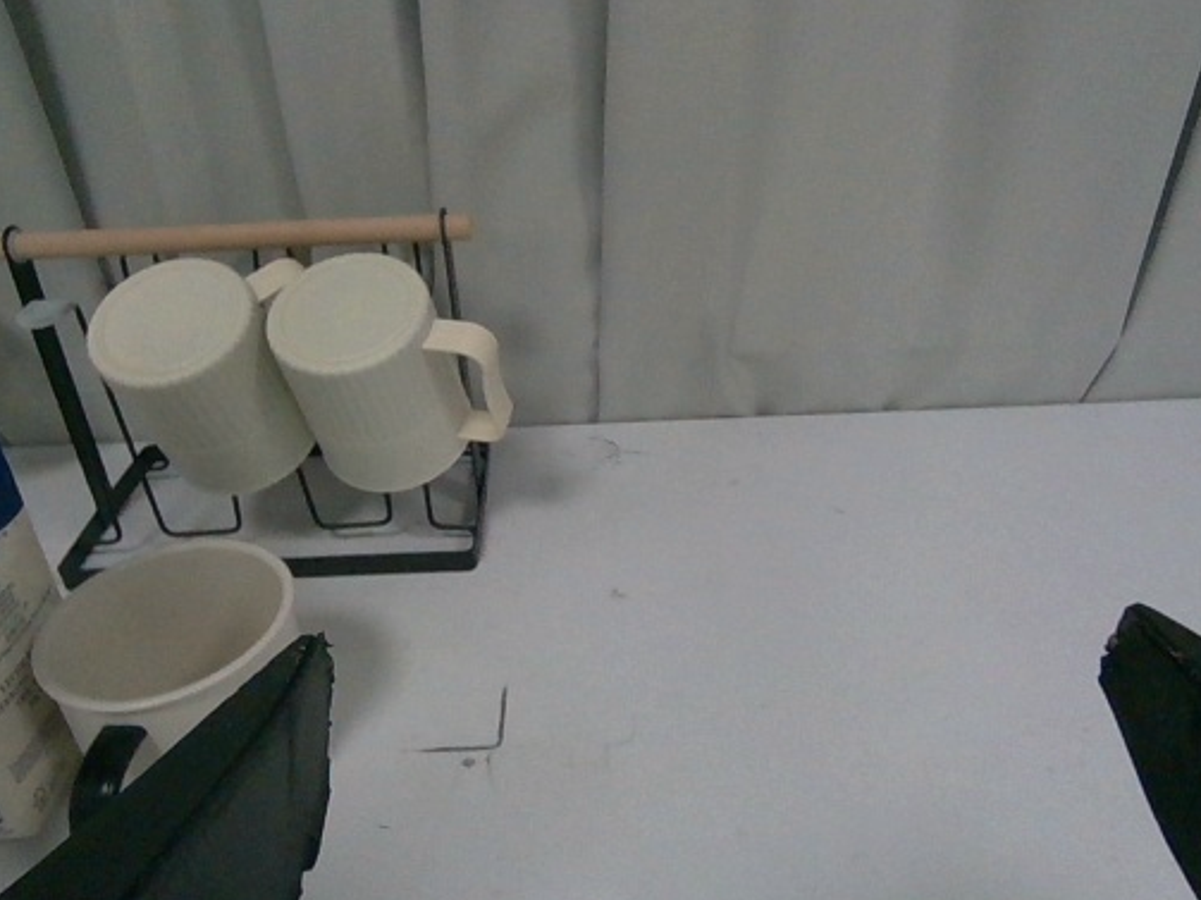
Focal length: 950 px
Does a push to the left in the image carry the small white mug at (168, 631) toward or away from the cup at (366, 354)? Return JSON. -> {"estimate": "away from"}
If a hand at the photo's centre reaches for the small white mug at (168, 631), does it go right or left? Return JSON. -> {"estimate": "left"}
